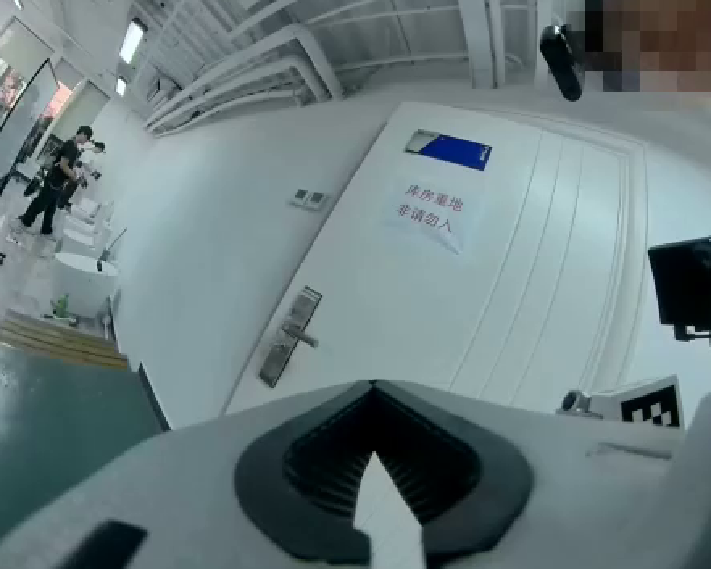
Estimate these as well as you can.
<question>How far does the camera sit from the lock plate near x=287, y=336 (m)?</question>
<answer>Approximately 0.756m</answer>
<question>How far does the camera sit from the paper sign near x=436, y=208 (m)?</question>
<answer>Approximately 0.711m</answer>
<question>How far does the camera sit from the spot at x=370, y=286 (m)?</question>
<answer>Approximately 0.720m</answer>
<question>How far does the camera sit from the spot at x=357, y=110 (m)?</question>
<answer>Approximately 1.165m</answer>
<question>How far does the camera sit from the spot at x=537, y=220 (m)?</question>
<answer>Approximately 0.600m</answer>
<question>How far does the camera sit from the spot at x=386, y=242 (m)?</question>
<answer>Approximately 0.738m</answer>
